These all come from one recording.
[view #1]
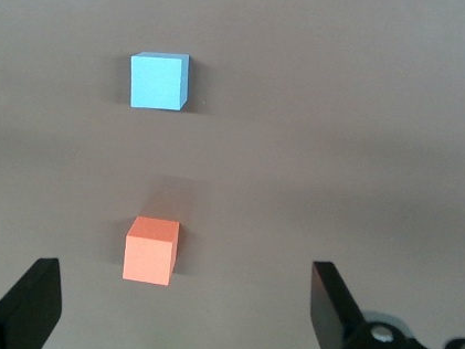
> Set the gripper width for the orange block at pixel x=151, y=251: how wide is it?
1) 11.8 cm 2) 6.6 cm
2
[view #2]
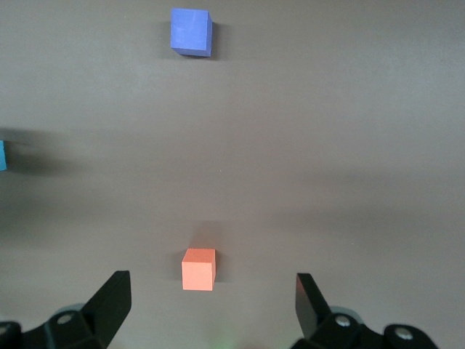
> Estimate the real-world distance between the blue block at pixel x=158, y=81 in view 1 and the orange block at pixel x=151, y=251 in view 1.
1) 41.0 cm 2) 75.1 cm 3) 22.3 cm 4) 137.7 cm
3
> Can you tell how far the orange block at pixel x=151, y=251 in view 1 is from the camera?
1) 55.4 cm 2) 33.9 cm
1
